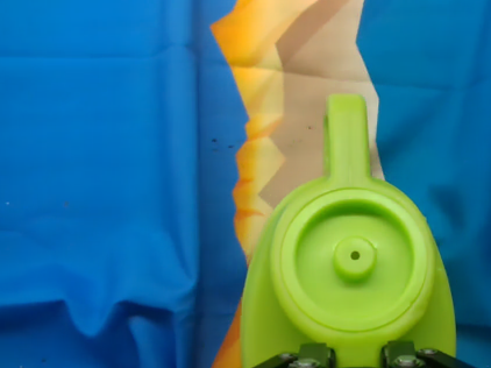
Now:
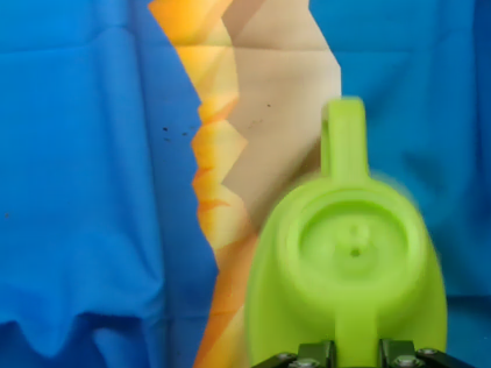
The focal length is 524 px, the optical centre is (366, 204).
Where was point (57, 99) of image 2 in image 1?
[121, 104]
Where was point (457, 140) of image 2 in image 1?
[481, 178]
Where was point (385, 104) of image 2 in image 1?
[417, 136]
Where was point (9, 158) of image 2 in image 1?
[73, 153]
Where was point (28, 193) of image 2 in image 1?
[86, 186]
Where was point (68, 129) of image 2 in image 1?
[127, 132]
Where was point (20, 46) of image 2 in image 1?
[93, 52]
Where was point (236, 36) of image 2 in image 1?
[287, 62]
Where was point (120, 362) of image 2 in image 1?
[150, 349]
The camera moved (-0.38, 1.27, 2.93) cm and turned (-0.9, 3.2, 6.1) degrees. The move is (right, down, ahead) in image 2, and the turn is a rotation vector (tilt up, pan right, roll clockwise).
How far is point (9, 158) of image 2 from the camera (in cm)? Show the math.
Same point in image 1: (73, 153)
Lens distortion: small
Corrected for the turn = (73, 153) rotated by (0.9, -3.2, -6.1) degrees = (29, 177)
Shift in x = 29 - 9 = 20 px
Pixels from centre = 29 - 366 = -337 px
Depth = (focal length * move right - pixels from centre * move ahead) / shift = (524 * (-0.38) - (-337) * 2.93) / 20 = (-199.12 - (-987.41)) / 20 = 788.29 / 20 = 39.4 cm
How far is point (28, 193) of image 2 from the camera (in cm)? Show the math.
Same point in image 1: (86, 186)
Lens distortion: small
Corrected for the turn = (86, 186) rotated by (0.9, -3.2, -6.1) degrees = (46, 209)
Shift in x = 46 - 28 = 18 px
Pixels from centre = 46 - 366 = -320 px
Depth = (focal length * move right - pixels from centre * move ahead) / shift = (524 * (-0.38) - (-320) * 2.93) / 18 = (-199.12 - (-937.6)) / 18 = 738.48 / 18 = 41.0 cm
